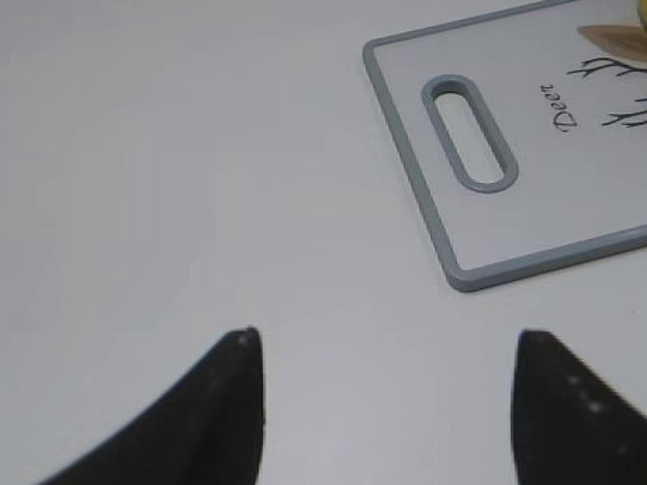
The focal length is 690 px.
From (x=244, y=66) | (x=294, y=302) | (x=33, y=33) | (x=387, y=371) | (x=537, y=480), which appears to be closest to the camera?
(x=537, y=480)

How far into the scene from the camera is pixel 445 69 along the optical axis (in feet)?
1.60

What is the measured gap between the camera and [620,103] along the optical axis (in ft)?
1.46

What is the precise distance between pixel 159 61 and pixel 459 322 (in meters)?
0.32

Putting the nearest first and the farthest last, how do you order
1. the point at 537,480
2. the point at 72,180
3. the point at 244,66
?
1. the point at 537,480
2. the point at 72,180
3. the point at 244,66

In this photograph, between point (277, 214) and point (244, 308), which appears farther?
point (277, 214)

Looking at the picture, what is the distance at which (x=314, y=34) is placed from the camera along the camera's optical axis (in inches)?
21.11

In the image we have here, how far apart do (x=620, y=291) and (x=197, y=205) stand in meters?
0.26

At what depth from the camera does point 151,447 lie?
0.276 ft

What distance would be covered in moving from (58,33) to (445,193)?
0.36 metres

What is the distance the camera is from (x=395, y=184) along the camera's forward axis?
17.24 inches

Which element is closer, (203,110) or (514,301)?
(514,301)

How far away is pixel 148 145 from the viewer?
487 millimetres

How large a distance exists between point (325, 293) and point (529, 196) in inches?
5.39

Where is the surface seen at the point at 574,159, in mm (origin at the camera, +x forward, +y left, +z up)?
(422, -158, 52)

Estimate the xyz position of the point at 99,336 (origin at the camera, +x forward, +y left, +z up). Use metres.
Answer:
(0.403, 0.125, -0.052)

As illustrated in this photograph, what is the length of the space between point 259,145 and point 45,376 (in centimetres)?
19.1

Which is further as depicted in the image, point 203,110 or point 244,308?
point 203,110

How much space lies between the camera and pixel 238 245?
1.398 feet

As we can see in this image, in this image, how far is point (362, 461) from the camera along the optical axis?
1.118ft

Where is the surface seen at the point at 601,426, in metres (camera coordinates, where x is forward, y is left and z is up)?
(0.085, -0.034, -0.023)

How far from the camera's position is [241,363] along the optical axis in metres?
0.11

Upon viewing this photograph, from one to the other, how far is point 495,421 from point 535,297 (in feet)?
0.25
